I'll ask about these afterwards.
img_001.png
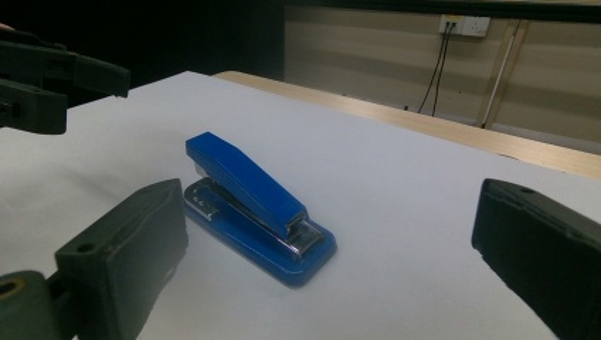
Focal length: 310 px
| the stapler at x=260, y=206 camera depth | 0.206 m. |
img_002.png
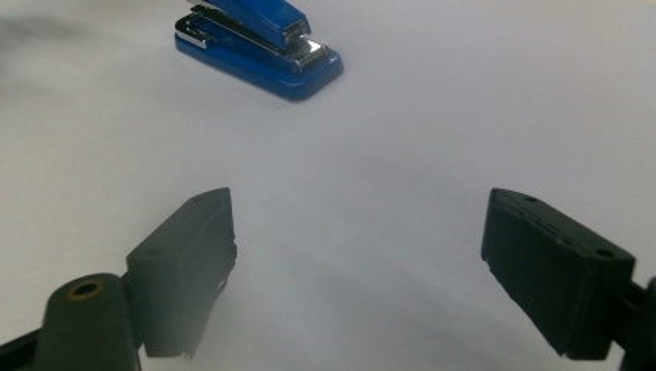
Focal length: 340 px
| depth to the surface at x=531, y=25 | 0.247 m. |
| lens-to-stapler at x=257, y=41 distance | 0.212 m. |
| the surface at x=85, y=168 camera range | 0.181 m. |
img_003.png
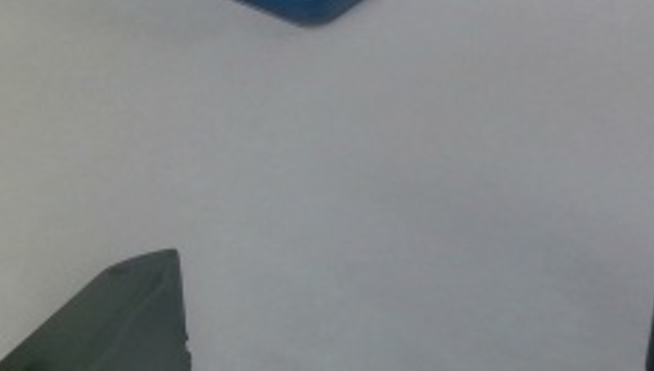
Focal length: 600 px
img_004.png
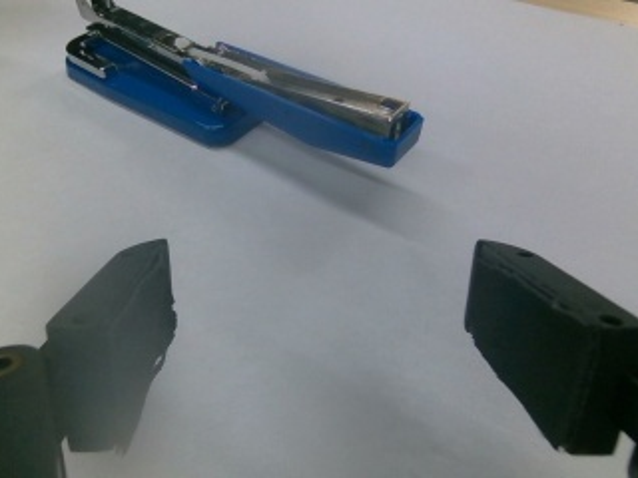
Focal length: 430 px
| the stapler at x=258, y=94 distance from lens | 0.184 m. |
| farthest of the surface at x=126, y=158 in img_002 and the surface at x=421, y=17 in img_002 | The surface at x=421, y=17 in img_002. |
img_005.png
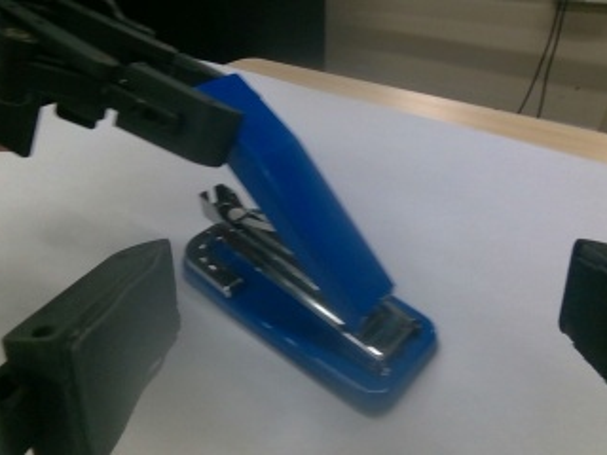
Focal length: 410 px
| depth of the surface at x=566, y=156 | 0.289 m. |
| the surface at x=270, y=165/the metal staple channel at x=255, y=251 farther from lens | The metal staple channel at x=255, y=251. |
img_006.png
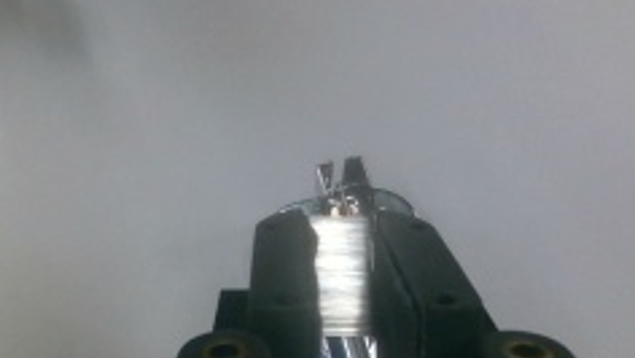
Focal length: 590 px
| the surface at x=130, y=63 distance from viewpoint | 0.266 m. |
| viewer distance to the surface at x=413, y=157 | 0.235 m. |
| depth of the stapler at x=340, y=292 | 0.099 m. |
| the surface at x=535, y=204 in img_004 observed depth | 0.188 m. |
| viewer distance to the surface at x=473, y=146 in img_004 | 0.212 m. |
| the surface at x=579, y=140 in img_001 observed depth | 1.163 m. |
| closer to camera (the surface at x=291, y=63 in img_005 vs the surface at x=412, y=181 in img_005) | The surface at x=412, y=181 in img_005. |
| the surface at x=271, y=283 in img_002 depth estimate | 0.134 m. |
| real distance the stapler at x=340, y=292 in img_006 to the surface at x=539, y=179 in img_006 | 0.154 m. |
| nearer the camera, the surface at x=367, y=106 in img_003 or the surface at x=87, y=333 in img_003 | The surface at x=87, y=333 in img_003. |
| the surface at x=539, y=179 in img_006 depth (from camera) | 0.229 m. |
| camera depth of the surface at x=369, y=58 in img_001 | 1.416 m. |
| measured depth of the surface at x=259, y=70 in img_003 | 0.208 m. |
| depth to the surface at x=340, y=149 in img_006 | 0.237 m. |
